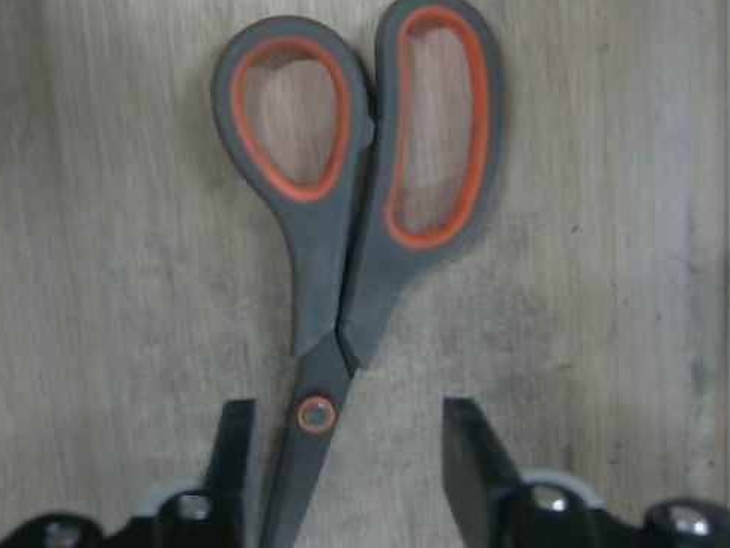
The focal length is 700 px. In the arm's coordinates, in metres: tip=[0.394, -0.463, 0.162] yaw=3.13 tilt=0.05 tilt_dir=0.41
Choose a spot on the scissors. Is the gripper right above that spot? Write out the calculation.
Scissors: at (331, 263)
Going straight down, the gripper lands at: (347, 371)
Offset right in the picture ≈ -0.004 m
Offset up in the picture ≈ 0.032 m
Picture right, in the arm's axes = (cos(yaw), sin(yaw)) = (cos(3.13), sin(3.13)) = (-1.000, 0.012)
Picture up, in the arm's axes = (-sin(yaw), cos(yaw)) = (-0.012, -1.000)
Move = offset right × picture right + offset up × picture up = -0.004 × (-1.000, 0.012) + 0.032 × (-0.012, -1.000) = (0.004, -0.032) m
Target = tip + move = (0.394, -0.463) + (0.004, -0.032) = (0.398, -0.495) m
Distance to move = √(0.004² + (-0.032)²) = 0.032 m
Lined up (within 0.02 m)? 0.032 ≥ 0.02, so no
